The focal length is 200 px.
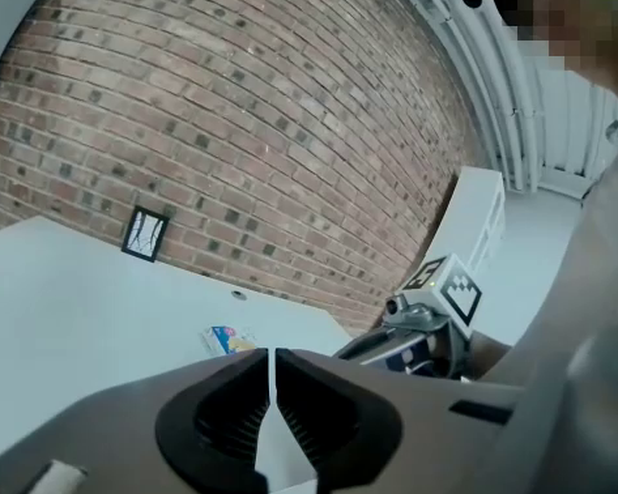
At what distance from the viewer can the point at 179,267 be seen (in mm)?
574

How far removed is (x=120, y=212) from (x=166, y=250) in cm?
19.1

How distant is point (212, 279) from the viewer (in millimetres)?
638

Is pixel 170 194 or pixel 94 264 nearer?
pixel 94 264

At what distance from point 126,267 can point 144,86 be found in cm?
53.1

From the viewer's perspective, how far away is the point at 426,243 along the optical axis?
1.310 meters

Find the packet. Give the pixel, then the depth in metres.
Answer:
[230,341], 0.380 metres

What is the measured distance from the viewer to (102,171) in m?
0.360

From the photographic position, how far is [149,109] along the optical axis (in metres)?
0.378

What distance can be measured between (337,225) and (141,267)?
74.7 centimetres

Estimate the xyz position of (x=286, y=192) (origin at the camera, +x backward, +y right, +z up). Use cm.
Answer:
(-69.0, -7.6, 19.5)

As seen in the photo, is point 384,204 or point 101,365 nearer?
point 101,365

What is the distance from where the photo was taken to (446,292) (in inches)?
7.05

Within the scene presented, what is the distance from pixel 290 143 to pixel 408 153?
0.662 meters

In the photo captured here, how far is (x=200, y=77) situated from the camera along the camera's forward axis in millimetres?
419

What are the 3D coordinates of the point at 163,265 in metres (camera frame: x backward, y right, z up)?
(-0.522, -0.461, -0.061)

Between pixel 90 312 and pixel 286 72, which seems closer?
pixel 90 312

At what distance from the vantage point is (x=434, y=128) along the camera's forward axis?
1.005 metres
